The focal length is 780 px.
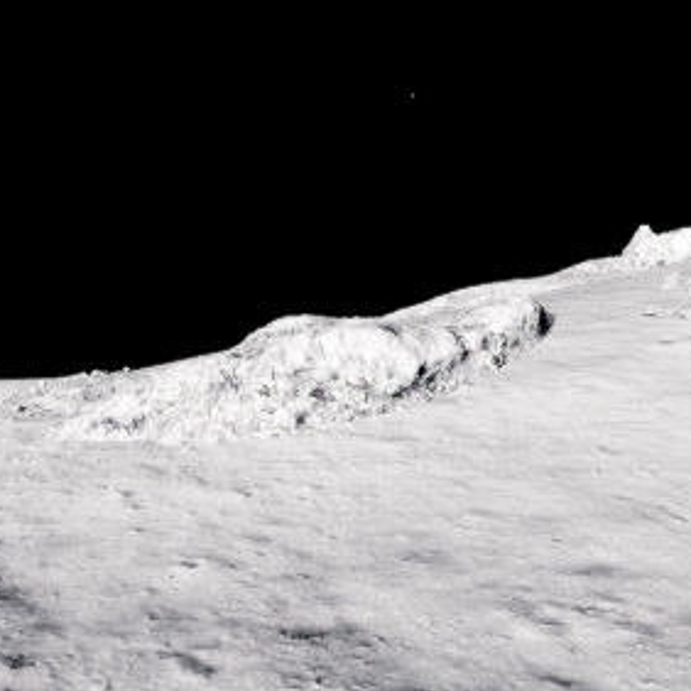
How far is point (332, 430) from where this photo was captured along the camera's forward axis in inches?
834

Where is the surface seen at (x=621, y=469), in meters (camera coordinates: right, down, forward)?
(5.75, 2.62, 15.54)

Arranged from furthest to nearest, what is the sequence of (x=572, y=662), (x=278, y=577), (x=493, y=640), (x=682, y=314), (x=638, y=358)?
(x=682, y=314)
(x=638, y=358)
(x=278, y=577)
(x=493, y=640)
(x=572, y=662)

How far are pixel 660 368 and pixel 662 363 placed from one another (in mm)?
392

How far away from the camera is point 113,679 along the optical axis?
9.31m

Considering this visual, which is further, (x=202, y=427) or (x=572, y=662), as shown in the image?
(x=202, y=427)

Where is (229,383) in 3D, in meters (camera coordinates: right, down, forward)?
(-3.13, 1.24, 22.42)

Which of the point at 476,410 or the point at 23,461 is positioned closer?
the point at 476,410

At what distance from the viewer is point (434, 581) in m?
11.5

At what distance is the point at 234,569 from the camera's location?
12.8 meters

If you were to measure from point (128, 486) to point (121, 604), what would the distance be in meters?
7.20

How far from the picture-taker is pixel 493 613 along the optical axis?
33.6 ft

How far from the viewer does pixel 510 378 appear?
22.8 metres

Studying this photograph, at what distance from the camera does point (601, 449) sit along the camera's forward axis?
16726mm

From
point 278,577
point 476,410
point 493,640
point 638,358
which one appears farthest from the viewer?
point 638,358

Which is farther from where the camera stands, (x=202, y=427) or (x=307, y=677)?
(x=202, y=427)

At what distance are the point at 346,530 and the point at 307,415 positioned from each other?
24.5 feet

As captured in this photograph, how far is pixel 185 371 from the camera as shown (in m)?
23.3

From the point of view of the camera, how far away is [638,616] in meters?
9.76

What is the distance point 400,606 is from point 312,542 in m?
3.28

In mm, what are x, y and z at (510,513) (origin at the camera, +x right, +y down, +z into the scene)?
(3088, 3166, 13986)

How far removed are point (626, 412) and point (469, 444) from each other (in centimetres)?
410

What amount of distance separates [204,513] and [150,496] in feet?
7.41
